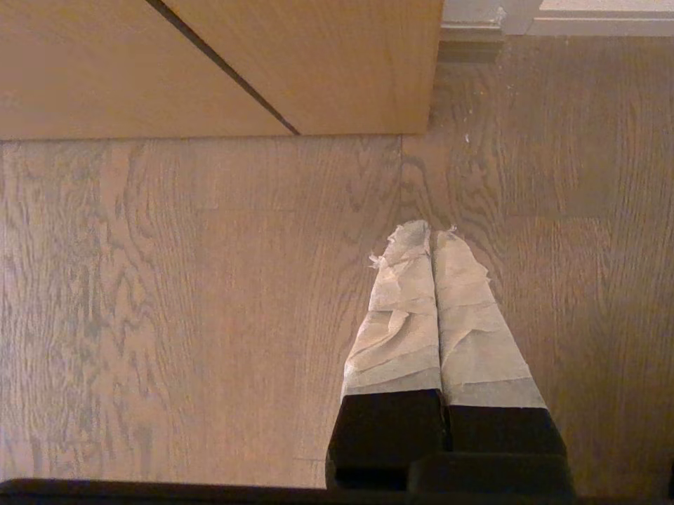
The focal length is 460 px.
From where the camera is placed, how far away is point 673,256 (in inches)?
21.02

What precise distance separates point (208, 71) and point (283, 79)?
0.191ft

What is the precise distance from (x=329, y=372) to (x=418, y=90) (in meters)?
0.376

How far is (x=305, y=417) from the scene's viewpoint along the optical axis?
61.3 centimetres

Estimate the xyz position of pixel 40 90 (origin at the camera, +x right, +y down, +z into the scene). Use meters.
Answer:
(-0.256, -0.141, 0.422)

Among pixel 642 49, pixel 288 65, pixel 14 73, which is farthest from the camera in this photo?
pixel 642 49

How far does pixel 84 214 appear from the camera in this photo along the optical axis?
652 millimetres

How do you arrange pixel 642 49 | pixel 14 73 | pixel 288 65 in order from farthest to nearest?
1. pixel 642 49
2. pixel 14 73
3. pixel 288 65

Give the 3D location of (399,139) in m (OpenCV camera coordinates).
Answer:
(0.082, -0.145, 0.582)

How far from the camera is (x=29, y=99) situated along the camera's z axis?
1.501 ft

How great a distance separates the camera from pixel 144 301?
2.110 ft

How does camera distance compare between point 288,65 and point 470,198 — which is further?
point 470,198

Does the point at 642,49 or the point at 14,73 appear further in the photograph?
the point at 642,49

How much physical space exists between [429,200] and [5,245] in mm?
584

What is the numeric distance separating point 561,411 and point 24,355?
0.735 metres

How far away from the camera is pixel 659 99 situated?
0.532m

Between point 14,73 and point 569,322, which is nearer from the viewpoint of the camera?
point 14,73

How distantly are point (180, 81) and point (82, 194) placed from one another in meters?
0.340

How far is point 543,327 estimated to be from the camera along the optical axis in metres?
0.561

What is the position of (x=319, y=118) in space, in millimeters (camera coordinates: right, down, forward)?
(-17, -146, 503)

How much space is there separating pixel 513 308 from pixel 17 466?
0.725 metres

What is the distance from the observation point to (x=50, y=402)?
672 mm

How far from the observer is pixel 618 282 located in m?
0.545
